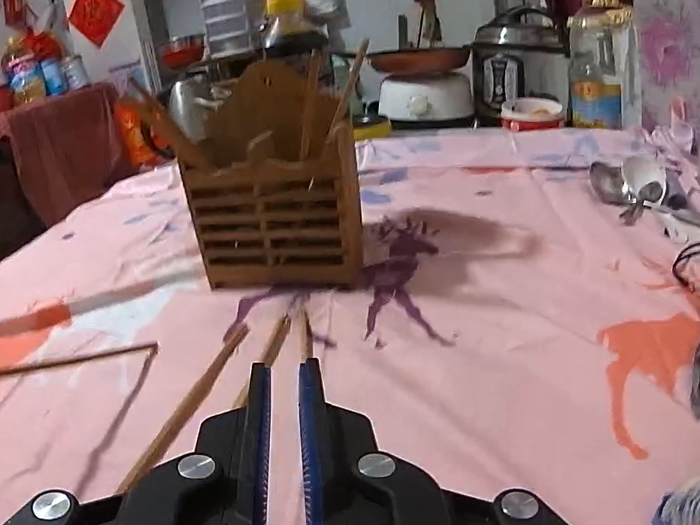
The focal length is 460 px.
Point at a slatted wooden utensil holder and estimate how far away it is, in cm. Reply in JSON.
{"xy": [271, 182], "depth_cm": 38.2}
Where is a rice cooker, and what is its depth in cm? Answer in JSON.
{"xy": [409, 101], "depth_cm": 94.7}
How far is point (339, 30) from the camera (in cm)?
238.3
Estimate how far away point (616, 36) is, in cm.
61.1
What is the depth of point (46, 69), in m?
1.840
